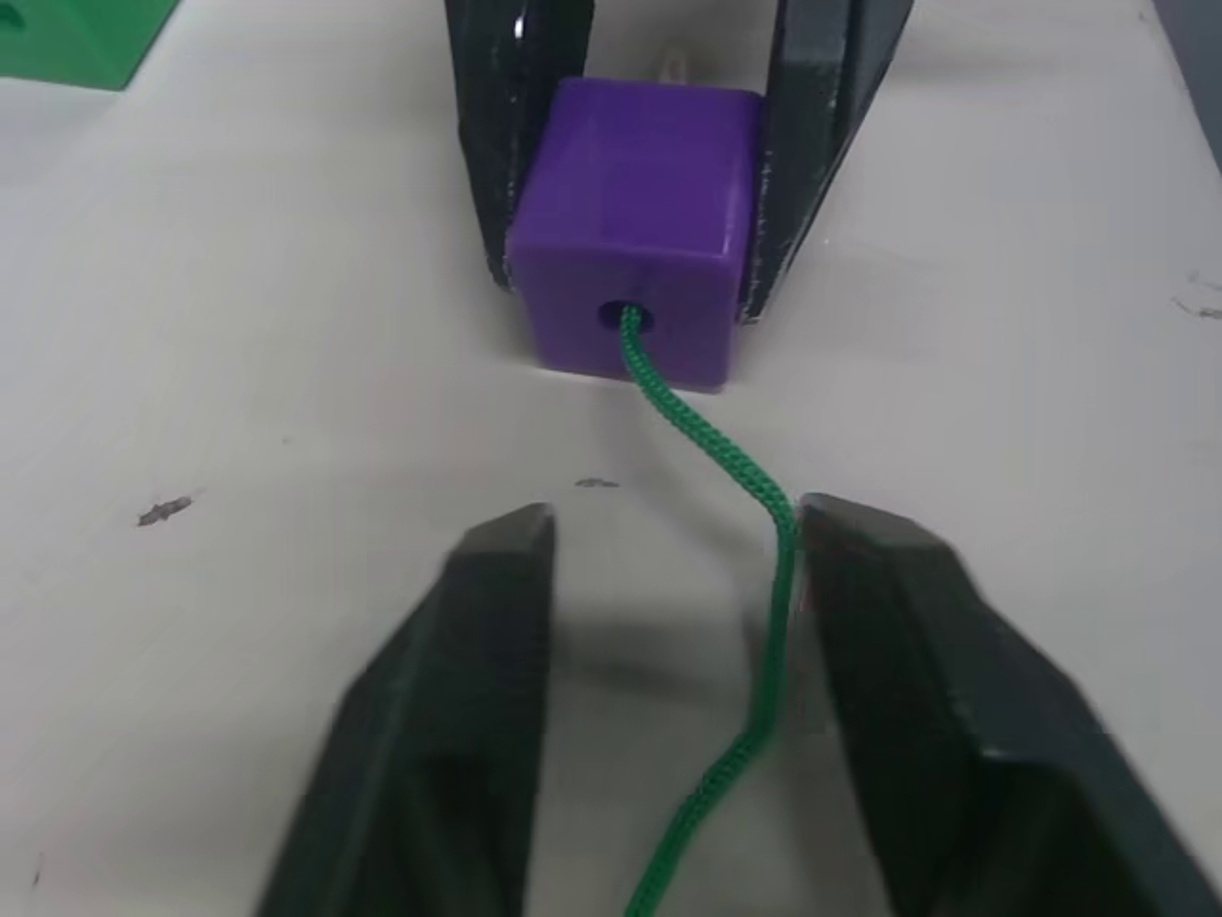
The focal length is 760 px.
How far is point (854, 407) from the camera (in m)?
0.11
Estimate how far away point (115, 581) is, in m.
0.11
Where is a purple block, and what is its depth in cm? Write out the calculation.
Location: (634, 211)
Opposite edges: (518, 212), (745, 243)
Span in the image = sqrt((745 - 518)**2 + (243 - 212)**2) = 229 px
Physical span ~ 2.7 cm
Depth = focal length * physical span / span in the image = 760 * 2.7 / 229 = 9.0 cm
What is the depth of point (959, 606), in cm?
6.7
